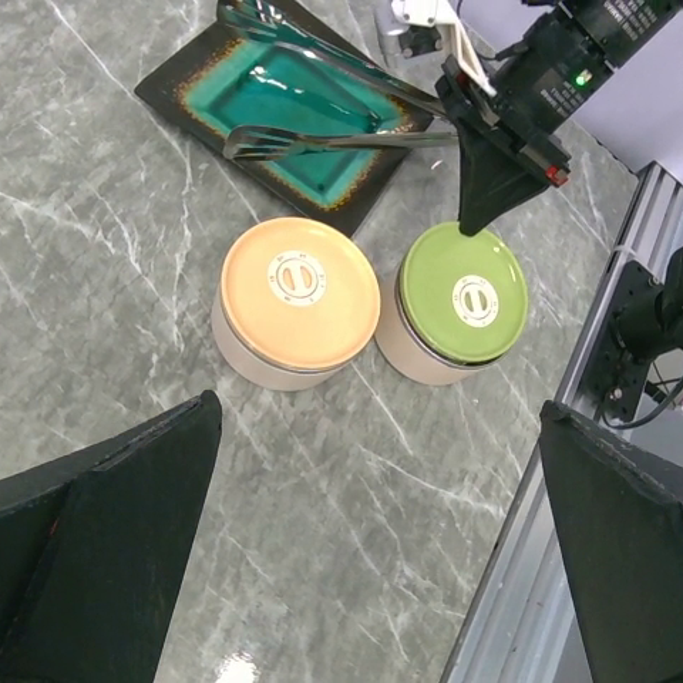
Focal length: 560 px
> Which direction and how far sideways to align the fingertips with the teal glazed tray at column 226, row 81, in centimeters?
From here, 15.3 cm left.
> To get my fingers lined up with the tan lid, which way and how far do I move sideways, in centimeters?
About 6.8 cm left.
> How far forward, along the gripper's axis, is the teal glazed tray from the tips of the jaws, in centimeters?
40.8 cm from the fingertips.
